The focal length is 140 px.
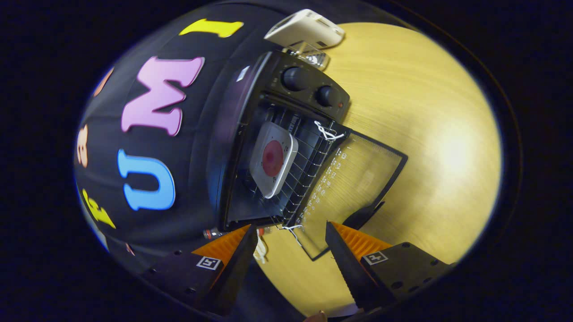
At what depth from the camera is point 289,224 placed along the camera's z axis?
0.301 meters

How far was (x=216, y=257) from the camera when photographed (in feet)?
0.218

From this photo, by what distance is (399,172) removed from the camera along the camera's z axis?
17.4 cm

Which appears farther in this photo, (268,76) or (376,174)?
(376,174)

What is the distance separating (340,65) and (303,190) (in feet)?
1.176

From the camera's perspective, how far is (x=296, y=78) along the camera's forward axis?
155mm

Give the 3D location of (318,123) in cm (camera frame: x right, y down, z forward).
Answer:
(4.9, -7.9, 24.0)

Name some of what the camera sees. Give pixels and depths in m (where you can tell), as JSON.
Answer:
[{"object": "wire rack", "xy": [305, 179]}, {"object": "white square plate", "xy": [274, 160]}, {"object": "door", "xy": [365, 173], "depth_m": 0.218}, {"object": "wooden bench", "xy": [425, 134]}, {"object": "toaster oven", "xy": [286, 134]}]

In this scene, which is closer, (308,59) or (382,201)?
(382,201)

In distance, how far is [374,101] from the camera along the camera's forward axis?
0.694 feet

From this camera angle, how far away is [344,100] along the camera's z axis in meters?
0.235

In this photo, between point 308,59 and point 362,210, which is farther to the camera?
point 308,59

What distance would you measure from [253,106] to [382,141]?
0.671ft

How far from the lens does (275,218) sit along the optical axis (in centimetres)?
30.8

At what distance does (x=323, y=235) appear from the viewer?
0.822 ft

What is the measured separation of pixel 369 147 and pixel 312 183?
0.433 ft

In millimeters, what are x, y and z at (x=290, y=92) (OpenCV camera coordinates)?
(0, -108, 171)

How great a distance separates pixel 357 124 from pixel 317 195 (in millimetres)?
174
